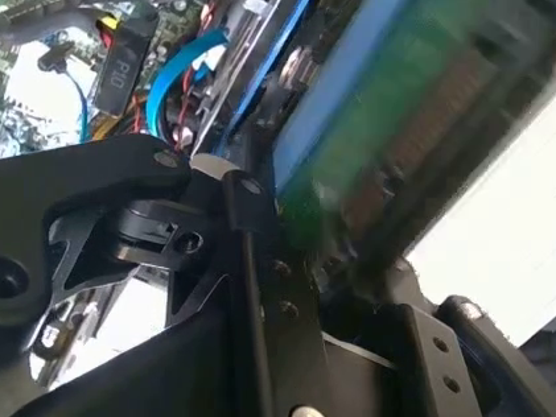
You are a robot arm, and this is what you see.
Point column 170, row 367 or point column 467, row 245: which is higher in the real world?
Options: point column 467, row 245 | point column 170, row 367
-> point column 170, row 367
